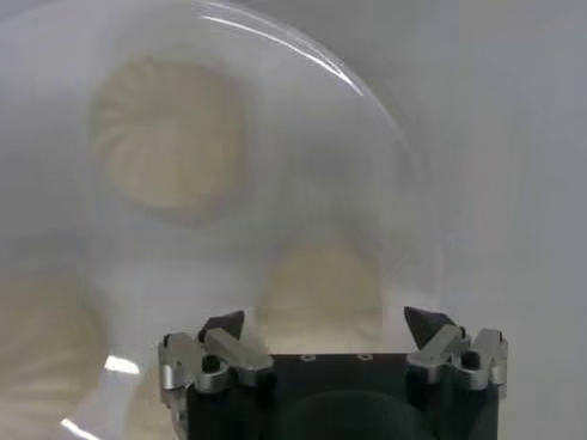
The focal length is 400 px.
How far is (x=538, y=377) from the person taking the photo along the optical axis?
0.29m

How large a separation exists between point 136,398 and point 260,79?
0.657ft

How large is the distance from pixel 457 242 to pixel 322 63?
154 mm

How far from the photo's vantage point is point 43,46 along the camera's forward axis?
0.21 m

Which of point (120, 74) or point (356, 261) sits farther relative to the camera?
point (356, 261)

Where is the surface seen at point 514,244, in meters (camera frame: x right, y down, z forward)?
(0.167, 0.018, 0.288)

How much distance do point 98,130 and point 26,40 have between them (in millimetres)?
52

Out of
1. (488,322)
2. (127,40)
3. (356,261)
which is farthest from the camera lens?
(488,322)

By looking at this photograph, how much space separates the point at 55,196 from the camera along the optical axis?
0.720ft

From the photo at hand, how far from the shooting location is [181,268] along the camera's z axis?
0.771 ft

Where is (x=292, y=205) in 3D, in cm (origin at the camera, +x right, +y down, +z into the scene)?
(0.0, -0.9, 24.8)

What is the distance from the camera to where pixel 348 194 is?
254mm

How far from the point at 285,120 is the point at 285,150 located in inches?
0.71

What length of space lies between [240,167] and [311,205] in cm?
4.9

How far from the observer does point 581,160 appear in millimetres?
302

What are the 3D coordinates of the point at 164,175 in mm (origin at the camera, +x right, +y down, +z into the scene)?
(-75, -26, 232)

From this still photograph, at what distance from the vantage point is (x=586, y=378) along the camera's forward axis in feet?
0.99

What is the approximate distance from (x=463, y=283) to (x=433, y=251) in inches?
1.54

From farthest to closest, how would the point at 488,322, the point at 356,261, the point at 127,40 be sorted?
the point at 488,322 > the point at 356,261 > the point at 127,40

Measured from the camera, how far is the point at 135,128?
22.6 centimetres

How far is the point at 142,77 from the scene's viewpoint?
0.22 meters

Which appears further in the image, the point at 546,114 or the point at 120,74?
the point at 546,114

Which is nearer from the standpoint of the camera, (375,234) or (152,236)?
(152,236)
